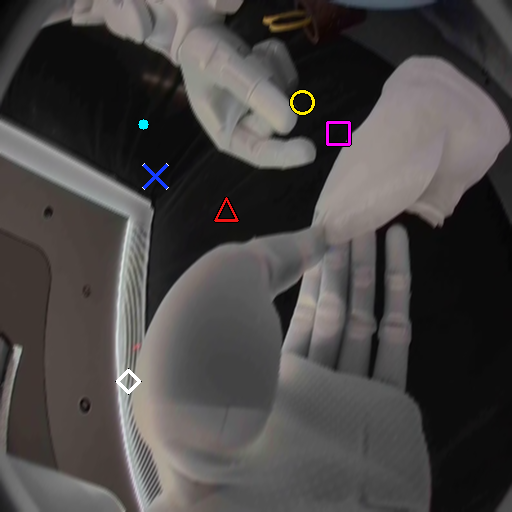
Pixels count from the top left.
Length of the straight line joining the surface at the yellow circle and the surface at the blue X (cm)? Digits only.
123.6

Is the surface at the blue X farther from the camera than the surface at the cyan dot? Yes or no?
Yes

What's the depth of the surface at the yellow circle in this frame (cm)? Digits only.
69.1

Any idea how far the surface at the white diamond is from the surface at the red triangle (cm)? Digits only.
116.0

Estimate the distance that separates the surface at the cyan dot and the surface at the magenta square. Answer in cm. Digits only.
119.4

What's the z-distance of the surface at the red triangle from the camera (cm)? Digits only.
85.2

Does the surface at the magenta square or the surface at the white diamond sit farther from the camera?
surface at the white diamond

